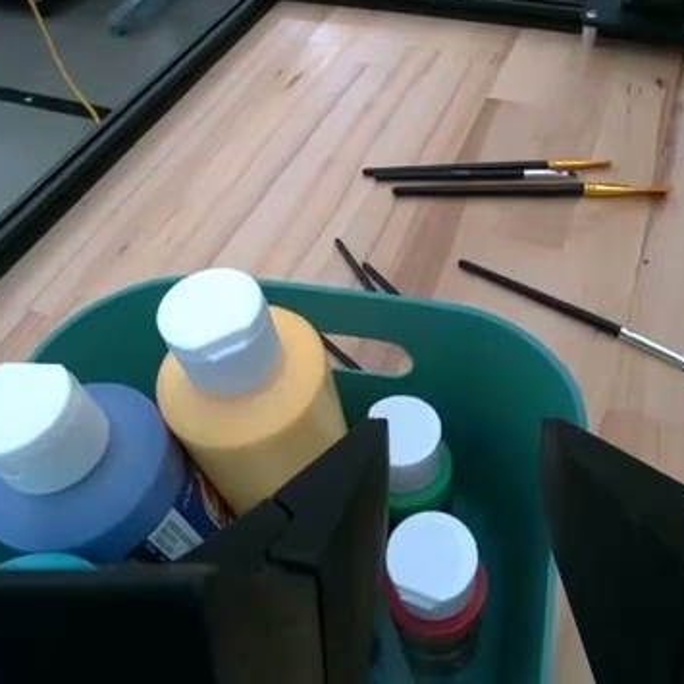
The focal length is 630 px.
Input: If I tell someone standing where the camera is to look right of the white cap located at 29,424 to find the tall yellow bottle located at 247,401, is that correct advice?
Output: yes
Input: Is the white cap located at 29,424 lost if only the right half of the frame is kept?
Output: yes
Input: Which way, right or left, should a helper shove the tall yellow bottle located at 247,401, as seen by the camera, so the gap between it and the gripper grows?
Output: left
